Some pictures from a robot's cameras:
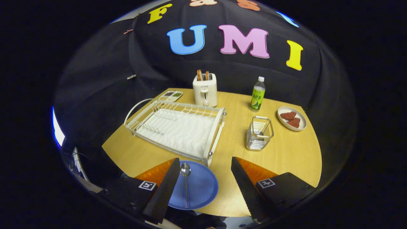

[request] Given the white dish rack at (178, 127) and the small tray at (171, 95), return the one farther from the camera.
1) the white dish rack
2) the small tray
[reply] 2
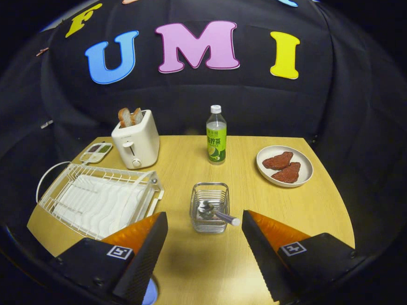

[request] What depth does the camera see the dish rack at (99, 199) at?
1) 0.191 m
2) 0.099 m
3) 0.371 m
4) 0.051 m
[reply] 3
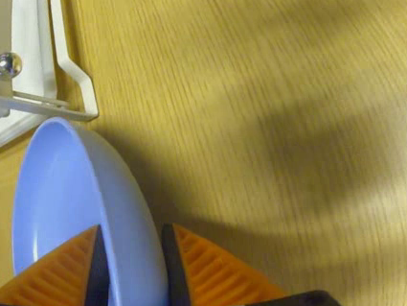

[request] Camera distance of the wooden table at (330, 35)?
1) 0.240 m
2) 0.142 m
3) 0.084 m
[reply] 2
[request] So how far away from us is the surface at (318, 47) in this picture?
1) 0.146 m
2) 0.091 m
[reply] 1
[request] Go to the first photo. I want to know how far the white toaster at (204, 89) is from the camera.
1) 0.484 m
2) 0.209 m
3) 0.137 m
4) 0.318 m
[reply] 1
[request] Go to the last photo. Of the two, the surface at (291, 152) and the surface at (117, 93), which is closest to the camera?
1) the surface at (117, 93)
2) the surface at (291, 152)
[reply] 2
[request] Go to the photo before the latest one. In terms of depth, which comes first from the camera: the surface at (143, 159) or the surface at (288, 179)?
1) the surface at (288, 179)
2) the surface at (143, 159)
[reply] 1
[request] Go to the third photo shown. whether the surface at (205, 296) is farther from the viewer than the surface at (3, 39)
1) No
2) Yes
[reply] 1
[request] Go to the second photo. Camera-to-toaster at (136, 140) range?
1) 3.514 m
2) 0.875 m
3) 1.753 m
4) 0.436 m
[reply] 4
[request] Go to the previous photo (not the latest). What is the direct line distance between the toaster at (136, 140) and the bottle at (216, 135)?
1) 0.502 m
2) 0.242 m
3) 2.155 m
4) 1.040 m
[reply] 2
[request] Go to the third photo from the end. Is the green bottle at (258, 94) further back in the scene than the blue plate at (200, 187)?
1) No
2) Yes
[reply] 2
